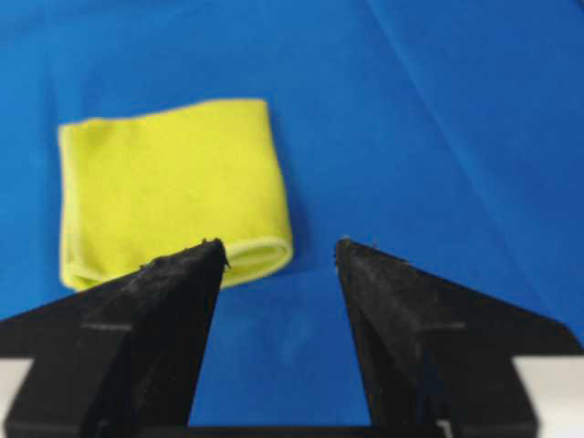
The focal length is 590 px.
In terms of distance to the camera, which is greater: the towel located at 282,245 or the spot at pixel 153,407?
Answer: towel located at 282,245
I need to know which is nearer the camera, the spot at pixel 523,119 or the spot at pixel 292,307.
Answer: spot at pixel 292,307
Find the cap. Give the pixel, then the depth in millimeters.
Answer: No cap visible.
